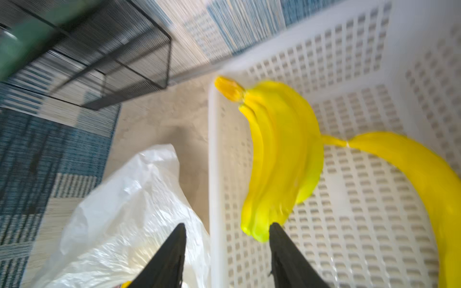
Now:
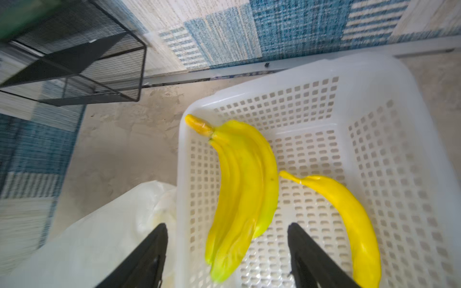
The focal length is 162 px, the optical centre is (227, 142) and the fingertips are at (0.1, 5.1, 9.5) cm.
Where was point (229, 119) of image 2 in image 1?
[259, 82]
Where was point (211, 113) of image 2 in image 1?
[241, 77]
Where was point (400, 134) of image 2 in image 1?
out of view
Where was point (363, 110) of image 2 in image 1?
[426, 43]
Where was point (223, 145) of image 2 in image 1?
[256, 110]
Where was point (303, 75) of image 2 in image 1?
[345, 10]
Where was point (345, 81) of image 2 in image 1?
[398, 9]
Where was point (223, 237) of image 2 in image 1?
[264, 194]
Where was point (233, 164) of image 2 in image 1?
[267, 126]
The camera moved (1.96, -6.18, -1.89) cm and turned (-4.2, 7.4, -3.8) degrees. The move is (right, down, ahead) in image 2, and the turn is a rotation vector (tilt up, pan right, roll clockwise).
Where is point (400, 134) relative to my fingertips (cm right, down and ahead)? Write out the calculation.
Same point in image 1: out of view, so can't triangulate
Depth by eye ≈ 16.7 cm
Right of the camera = (x - centre x) * depth / focal length = (400 - 227) * 16.7 / 162 = 17.8 cm
Down from the camera = (y - centre y) * depth / focal length = (134 - 142) * 16.7 / 162 = -0.8 cm
Offset = (right, down, depth) - fingertips = (17.8, -0.8, 16.7) - (0.1, 5.1, 9.5) = (17.7, -5.9, 7.2) cm
Between the fingers? no
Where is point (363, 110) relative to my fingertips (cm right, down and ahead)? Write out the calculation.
Same point in image 1: (426, 43)
Lens distortion: small
Corrected for the turn = (426, 43) rotated by (4.2, -7.4, 3.8) degrees = (393, 53)
Shift in y = 53 - 110 = -57 px
Pixels from centre = 53 - 142 = -89 px
Depth = (focal length * move down - pixels from centre * move ahead) / shift = (162 * (-6.18) - (-89) * (-1.89)) / (-57) = (-1001.16 - 168.21) / (-57) = -1169.37 / (-57) = 20.5 cm
Right of the camera ≈ 17.2 cm
Down from the camera ≈ -3.8 cm
Offset = (right, down, depth) - fingertips = (17.2, -3.8, 20.5) - (0.1, 5.1, 9.5) = (17.1, -8.9, 11.0) cm
Between the fingers? no
